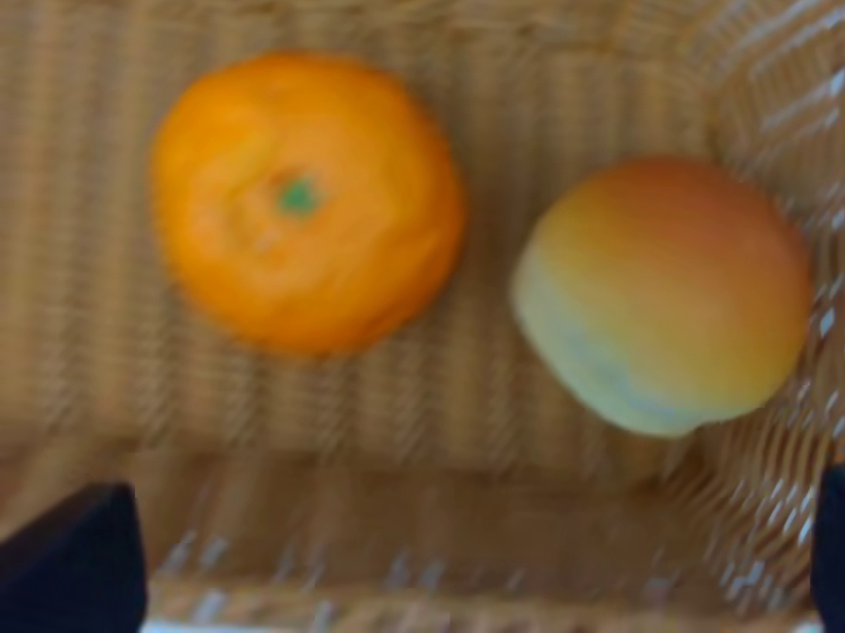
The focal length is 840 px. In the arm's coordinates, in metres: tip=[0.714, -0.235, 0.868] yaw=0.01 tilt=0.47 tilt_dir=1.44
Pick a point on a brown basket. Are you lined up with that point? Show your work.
Brown basket: pixel (419, 484)
Going straight down, the gripper lands at: (434, 442)
Offset right in the image: about -0.004 m
Offset up in the image: about -0.010 m
Image right, in the arm's axes = (cos(yaw), sin(yaw)) = (cos(0.01), sin(0.01)) = (1.000, 0.010)
Image up, in the arm's axes = (-sin(yaw), cos(yaw)) = (-0.010, 1.000)
Move = offset right * image right + offset up * image up = -0.004 * (1.000, 0.010) + (-0.010) * (-0.010, 1.000) = (-0.004, -0.010) m
New position = tip + move = (0.714, -0.235) + (-0.004, -0.010) = (0.710, -0.245) m
Length of the move = sqrt((-0.004)^2 + (-0.010)^2) = 0.011 m
Lined up (within 0.02 m)? 0.011 < 0.02, so yes
